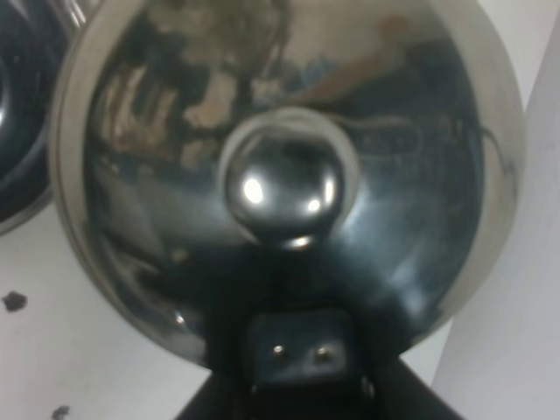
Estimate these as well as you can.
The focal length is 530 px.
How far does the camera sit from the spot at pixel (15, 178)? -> 0.161 m.
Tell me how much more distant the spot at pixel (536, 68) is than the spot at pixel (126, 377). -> 0.131 m.
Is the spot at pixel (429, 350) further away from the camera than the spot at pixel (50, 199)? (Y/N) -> Y.
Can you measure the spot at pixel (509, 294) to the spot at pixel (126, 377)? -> 0.378 m.
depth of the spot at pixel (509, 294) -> 0.492 m.
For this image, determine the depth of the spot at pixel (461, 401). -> 0.535 m.
